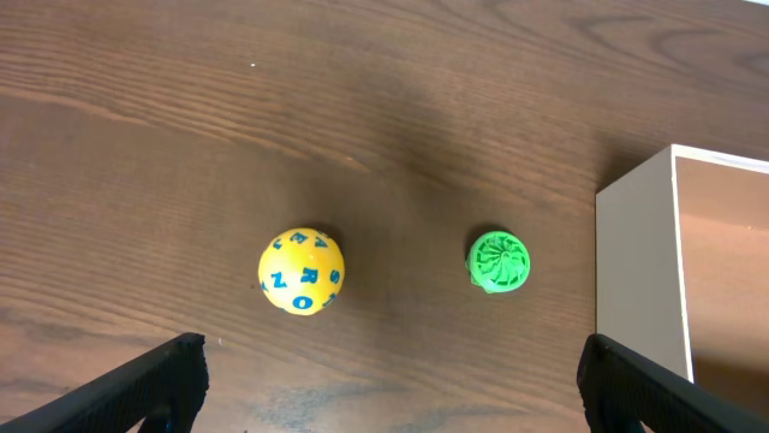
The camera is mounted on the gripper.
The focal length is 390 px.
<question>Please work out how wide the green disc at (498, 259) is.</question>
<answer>5.2 cm</answer>
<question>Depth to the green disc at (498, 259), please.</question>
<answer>32.6 cm</answer>
